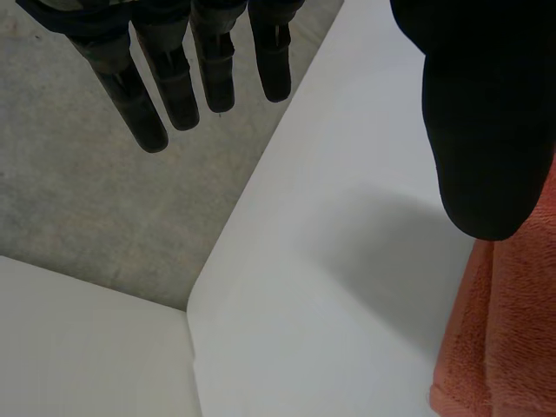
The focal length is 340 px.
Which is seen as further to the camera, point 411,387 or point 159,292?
point 159,292

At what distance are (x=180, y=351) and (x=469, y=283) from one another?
17.26 inches

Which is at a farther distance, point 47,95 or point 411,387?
point 47,95

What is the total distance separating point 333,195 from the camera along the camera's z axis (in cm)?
37.6

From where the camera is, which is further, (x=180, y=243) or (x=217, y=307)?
(x=180, y=243)

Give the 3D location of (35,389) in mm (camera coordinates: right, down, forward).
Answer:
(-244, 178, 338)

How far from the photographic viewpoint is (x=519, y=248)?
181mm

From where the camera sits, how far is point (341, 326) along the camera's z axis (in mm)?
281

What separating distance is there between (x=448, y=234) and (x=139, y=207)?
19.79 inches

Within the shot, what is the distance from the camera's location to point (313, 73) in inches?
23.30

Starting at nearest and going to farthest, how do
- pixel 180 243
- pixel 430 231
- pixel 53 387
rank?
pixel 430 231, pixel 53 387, pixel 180 243

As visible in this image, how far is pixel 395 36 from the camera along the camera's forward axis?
0.401 metres

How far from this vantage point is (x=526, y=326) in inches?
6.45

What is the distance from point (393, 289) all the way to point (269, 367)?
160 millimetres

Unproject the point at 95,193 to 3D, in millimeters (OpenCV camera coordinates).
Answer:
(-300, -30, 557)

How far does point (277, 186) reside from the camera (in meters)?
0.514

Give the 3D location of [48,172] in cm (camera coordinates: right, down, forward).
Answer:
(-35.9, -6.1, 52.6)

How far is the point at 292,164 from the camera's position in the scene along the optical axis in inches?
19.72

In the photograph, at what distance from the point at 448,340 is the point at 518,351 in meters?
0.039

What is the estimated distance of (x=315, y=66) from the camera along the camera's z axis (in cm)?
59.9

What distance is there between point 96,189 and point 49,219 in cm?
8.6

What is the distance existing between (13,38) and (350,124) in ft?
1.567

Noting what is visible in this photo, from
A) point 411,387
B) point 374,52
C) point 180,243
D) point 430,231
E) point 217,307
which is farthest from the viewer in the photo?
point 180,243
